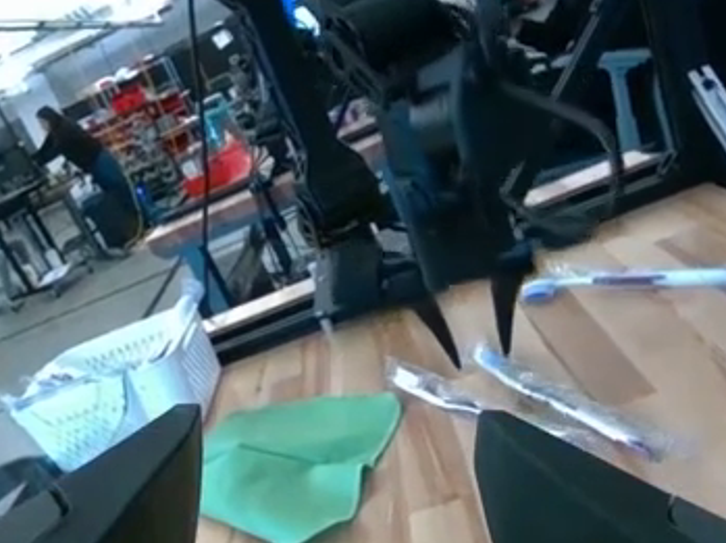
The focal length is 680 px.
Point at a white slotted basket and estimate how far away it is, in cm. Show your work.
Pixel: (150, 367)
Edge pixels: (26, 430), (210, 348)
Apparent size = √((210 − 26)² + (430 − 348)²) = 201 px
True size ≈ 20.3 cm
Distance from the camera = focal length × true size ÷ apparent size = 680 × 20.3 ÷ 201 = 68.7 cm
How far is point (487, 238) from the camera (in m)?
0.44
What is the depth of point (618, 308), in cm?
54.3
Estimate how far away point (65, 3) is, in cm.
482.9
